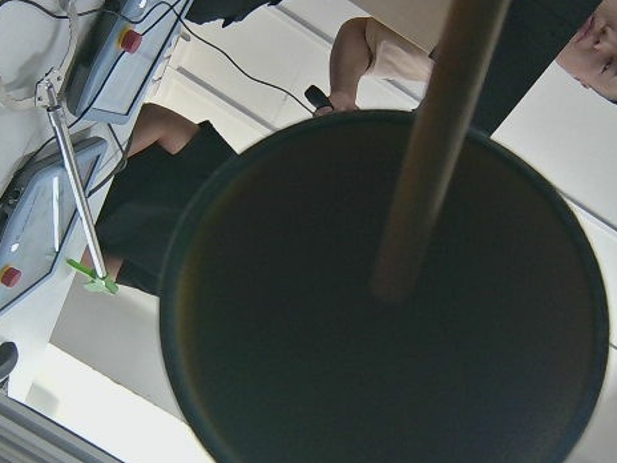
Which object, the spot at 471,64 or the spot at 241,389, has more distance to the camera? spot at 241,389
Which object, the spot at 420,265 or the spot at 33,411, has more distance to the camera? spot at 33,411
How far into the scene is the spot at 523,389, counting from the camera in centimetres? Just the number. 13.1
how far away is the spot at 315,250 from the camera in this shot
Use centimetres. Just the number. 13.5
